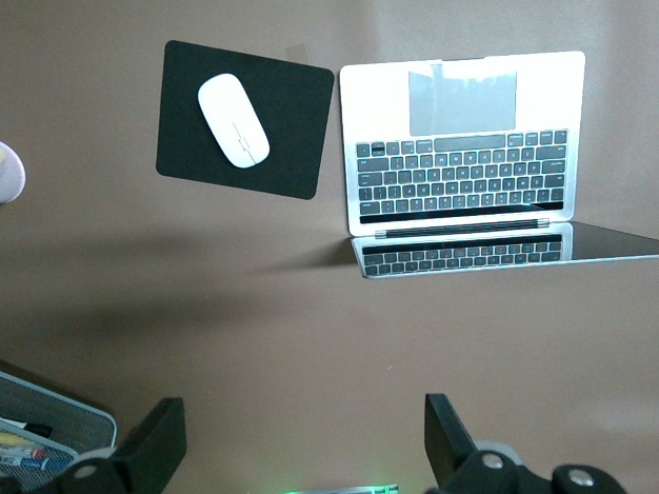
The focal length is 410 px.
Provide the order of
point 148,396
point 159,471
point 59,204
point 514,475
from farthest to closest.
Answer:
point 148,396, point 59,204, point 159,471, point 514,475

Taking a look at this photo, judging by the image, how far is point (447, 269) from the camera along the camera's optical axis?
380 mm

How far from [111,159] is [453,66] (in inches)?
17.42

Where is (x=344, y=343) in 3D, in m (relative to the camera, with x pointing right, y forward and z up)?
(0.022, 0.583, -0.139)

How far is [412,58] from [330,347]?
0.396 metres

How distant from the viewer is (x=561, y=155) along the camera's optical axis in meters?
0.522

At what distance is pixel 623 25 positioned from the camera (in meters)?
0.493

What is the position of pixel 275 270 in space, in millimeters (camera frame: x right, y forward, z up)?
(-73, 556, -32)

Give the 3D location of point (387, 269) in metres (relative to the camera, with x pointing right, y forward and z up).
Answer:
(0.056, 0.393, -0.021)

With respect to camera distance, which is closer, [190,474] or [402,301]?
[402,301]

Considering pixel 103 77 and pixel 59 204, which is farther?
pixel 59 204

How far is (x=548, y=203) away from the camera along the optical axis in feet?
1.762

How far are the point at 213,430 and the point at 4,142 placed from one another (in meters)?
0.478

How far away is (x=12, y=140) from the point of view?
1.675ft

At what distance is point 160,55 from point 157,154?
0.384ft

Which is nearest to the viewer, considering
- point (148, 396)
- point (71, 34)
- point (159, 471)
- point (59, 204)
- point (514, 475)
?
point (514, 475)

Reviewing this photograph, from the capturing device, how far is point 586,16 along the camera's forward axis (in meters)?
0.490

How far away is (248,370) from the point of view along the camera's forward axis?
0.589 meters

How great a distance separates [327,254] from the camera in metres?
0.552

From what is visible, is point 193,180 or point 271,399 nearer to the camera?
point 193,180

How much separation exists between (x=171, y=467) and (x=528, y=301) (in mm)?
552

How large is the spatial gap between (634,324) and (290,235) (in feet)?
1.690

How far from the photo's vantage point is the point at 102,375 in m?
0.587
